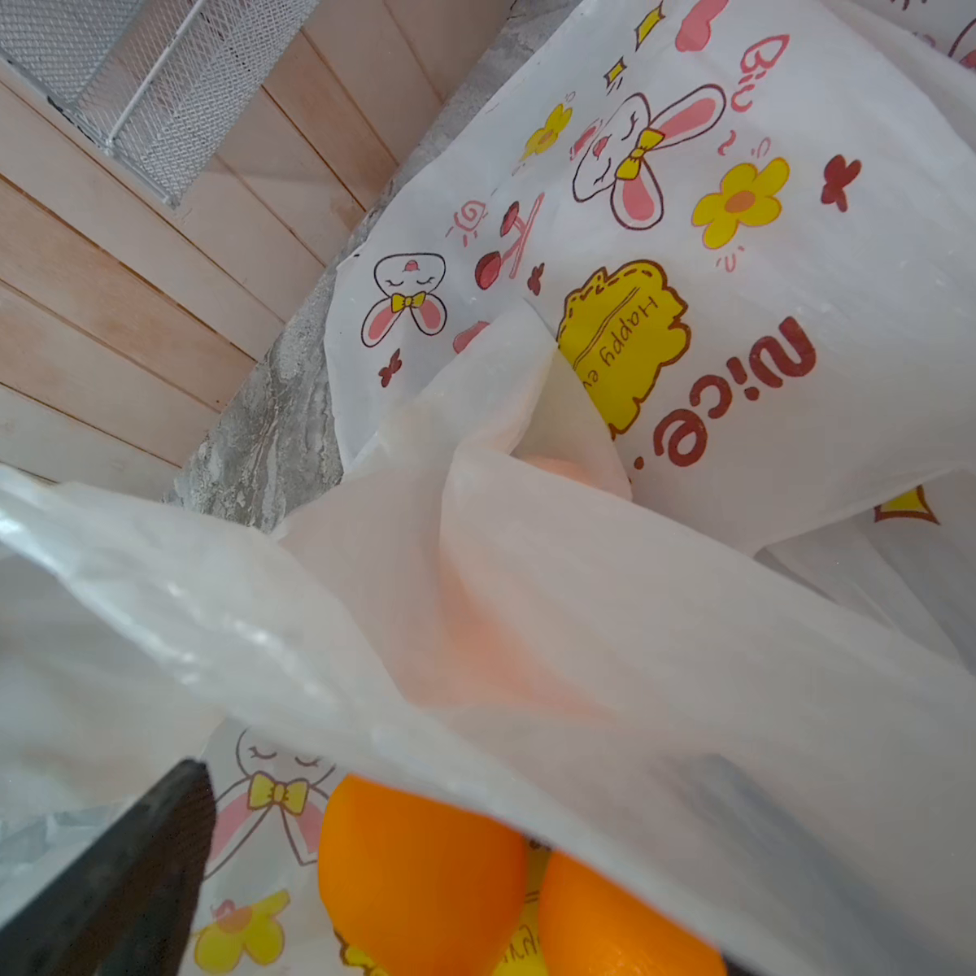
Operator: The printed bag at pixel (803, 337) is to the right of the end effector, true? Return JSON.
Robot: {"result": true}
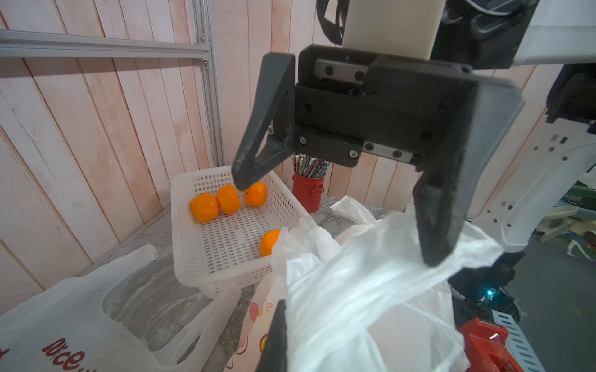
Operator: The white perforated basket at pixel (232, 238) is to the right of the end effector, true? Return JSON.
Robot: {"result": false}
